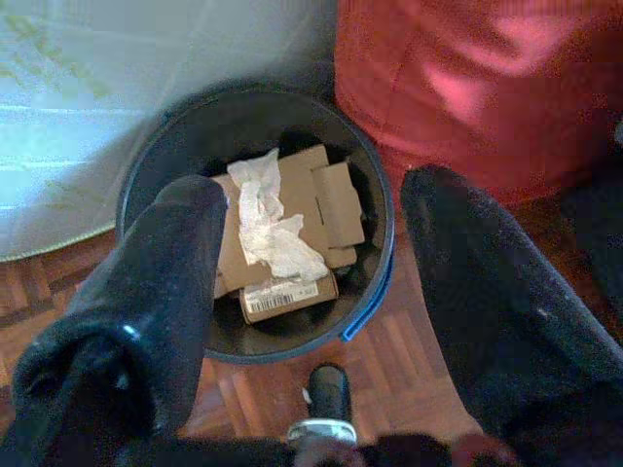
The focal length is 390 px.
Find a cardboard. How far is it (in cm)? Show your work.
Location: (274, 299)
Endpoints: (242, 307), (335, 280)
Size in pixels = sqrt((335 - 242)**2 + (307 - 280)**2) = 97 px
Actual size ~ 12.6 cm
Distance = focal length * actual size / size in pixels = 390 * 12.6 / 97 = 50.7 cm
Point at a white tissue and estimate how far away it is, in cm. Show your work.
Location: (271, 242)
Endpoints: (244, 162), (292, 277)
Size in pixels = sqrt((292 - 244)**2 + (277 - 162)**2) = 125 px
Actual size ~ 16.9 cm
Distance = focal length * actual size / size in pixels = 390 * 16.9 / 125 = 52.7 cm
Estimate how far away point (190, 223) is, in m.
0.07
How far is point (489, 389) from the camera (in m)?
0.07
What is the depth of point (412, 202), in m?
0.10
